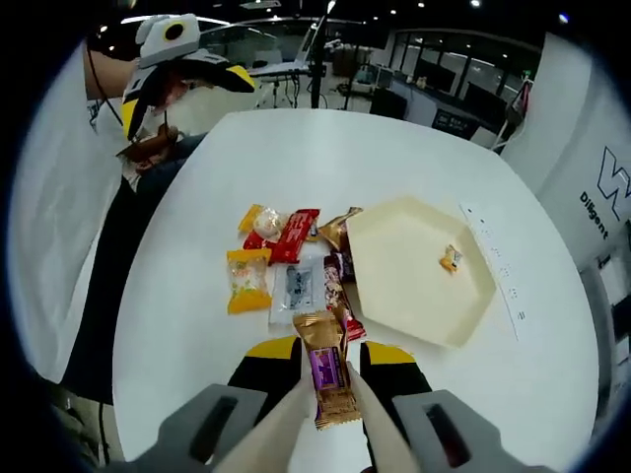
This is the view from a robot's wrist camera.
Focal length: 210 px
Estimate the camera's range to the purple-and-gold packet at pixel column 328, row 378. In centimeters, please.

10.7 centimeters

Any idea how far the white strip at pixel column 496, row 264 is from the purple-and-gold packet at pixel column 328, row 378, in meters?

0.341 meters

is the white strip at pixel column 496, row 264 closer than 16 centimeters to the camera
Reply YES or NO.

NO

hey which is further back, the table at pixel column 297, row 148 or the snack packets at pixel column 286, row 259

The table

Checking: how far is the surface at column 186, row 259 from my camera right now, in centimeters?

22.4 centimeters

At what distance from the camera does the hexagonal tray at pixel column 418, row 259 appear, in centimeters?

25.7 centimeters

